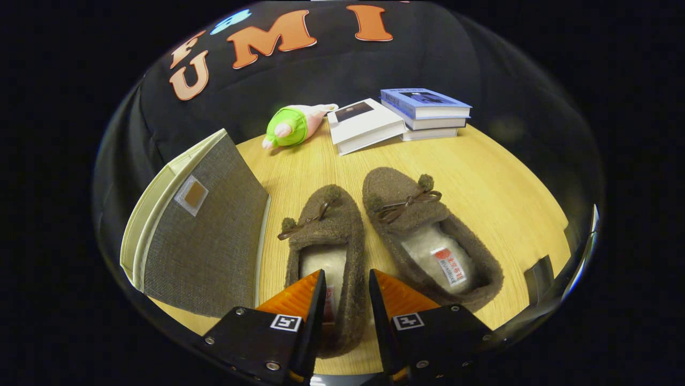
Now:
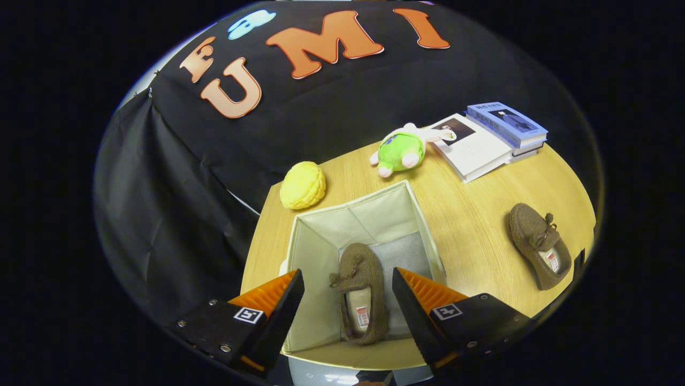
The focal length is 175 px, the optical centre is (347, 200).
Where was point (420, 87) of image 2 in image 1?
[345, 76]
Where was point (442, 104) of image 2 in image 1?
[367, 94]
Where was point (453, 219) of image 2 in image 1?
[305, 187]
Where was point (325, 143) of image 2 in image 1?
[248, 126]
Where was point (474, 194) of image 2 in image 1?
[344, 166]
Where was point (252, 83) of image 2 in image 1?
[204, 71]
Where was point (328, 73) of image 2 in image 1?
[262, 64]
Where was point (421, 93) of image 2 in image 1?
[345, 82]
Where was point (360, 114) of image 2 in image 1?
[281, 100]
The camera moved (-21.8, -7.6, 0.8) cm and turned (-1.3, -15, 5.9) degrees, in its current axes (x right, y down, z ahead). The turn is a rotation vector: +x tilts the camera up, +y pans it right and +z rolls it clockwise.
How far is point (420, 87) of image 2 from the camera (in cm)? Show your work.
Same point in image 1: (345, 76)
Lens distortion: too large to triangulate
Depth by eye ≈ 51.4 cm
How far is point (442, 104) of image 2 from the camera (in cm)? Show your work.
Same point in image 1: (367, 94)
Lens distortion: too large to triangulate
Depth by eye ≈ 56.0 cm
